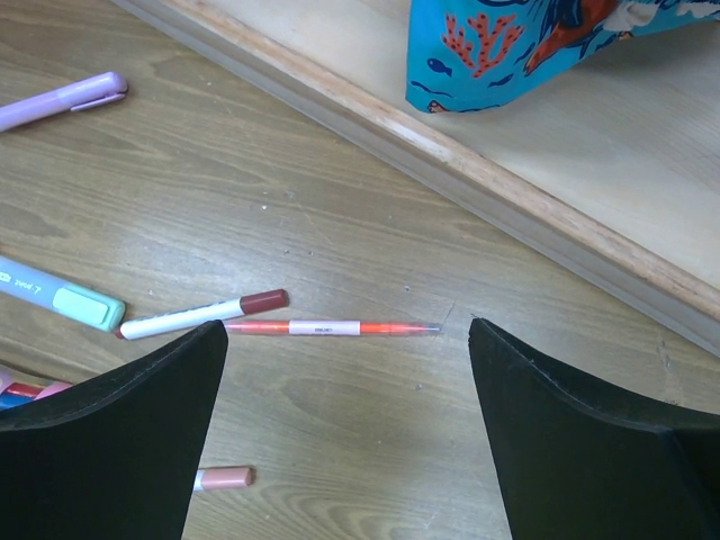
For this image, is the orange pen @ (326, 327) less than 55 cm away from the camera? Yes.
Can you tell if point (290, 188) is more than 50 cm away from the camera? No.
need distance the orange pen @ (326, 327) to point (545, 222)
(in centimetres) About 15.4 cm.
In the actual world, point (198, 395) is how far from point (290, 188)? (in centimetres) About 22.7 cm.
